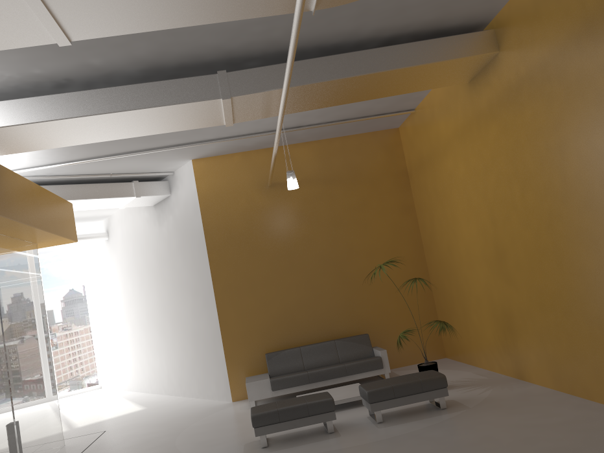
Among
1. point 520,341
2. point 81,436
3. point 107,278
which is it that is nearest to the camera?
point 520,341

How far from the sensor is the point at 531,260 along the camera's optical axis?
22.8ft

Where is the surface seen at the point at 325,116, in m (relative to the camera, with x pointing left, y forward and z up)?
(-0.38, 9.58, 1.83)

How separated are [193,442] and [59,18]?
558 cm

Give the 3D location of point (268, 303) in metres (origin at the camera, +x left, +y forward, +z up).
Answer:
(0.61, 10.57, -1.42)

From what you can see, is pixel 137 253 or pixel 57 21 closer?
pixel 57 21

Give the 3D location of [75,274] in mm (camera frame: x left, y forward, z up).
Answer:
(6665, 16964, -1412)

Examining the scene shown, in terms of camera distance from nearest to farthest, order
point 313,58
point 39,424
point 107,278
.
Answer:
point 313,58 → point 39,424 → point 107,278

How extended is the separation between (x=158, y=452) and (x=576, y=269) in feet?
18.4

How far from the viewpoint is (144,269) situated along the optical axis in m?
13.2

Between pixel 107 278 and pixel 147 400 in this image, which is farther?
pixel 107 278

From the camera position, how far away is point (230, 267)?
417 inches

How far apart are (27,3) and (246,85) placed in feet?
9.04

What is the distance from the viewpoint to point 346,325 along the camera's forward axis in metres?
10.6

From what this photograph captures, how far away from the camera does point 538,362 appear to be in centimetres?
719

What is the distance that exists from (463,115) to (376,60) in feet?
6.84

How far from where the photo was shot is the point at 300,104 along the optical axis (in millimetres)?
7261

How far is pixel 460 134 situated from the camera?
330 inches

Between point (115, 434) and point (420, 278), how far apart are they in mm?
5503

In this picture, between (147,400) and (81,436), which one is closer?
(81,436)

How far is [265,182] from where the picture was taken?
10852mm

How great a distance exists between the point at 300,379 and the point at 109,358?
8488 mm

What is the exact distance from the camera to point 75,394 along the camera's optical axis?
16.3 meters
